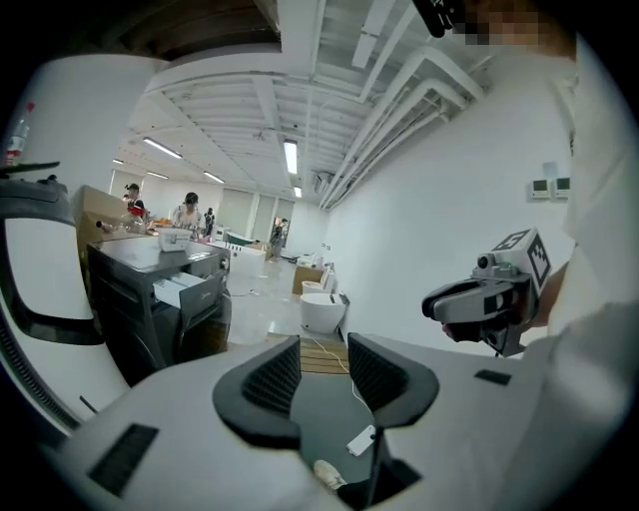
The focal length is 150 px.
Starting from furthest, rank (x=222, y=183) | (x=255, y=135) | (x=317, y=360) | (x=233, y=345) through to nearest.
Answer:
1. (x=222, y=183)
2. (x=255, y=135)
3. (x=317, y=360)
4. (x=233, y=345)

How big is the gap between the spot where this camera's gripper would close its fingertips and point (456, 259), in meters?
0.935

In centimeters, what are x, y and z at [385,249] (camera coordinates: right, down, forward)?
(65.2, -10.6, 147.8)

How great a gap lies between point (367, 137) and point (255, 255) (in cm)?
328.2

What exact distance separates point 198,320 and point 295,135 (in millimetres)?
2444

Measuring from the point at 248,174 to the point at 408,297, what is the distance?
5333mm

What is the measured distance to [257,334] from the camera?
1670 millimetres

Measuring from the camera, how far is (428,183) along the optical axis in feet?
3.169

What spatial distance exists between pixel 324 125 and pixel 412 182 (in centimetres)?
149.0

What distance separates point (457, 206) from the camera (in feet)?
2.294

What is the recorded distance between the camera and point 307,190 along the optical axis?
14.927 ft

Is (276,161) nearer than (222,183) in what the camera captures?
Yes

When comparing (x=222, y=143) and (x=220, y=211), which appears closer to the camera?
(x=222, y=143)

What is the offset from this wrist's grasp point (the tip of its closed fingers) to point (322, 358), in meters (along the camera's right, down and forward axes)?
(0.000, 0.979, 1.290)

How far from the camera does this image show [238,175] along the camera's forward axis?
167.23 inches

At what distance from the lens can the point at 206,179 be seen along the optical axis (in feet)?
13.661

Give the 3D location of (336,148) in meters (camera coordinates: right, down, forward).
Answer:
(0.247, -1.870, 2.195)

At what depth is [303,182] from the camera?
4147mm

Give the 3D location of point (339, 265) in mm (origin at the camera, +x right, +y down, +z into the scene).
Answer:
(353, 134, 2980)

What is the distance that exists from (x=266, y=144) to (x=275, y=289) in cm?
301.3

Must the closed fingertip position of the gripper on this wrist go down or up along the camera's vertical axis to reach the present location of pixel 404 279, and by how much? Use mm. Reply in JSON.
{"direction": "down", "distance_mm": 110}

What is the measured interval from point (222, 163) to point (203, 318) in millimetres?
4842

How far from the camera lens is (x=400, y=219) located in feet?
4.252

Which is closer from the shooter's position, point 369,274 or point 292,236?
point 369,274

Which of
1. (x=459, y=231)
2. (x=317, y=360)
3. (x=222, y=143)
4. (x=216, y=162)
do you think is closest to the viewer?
(x=459, y=231)

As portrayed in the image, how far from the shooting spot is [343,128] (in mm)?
1673

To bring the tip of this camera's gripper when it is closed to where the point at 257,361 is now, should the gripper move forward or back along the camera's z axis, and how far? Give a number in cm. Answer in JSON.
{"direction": "back", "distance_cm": 4.2}
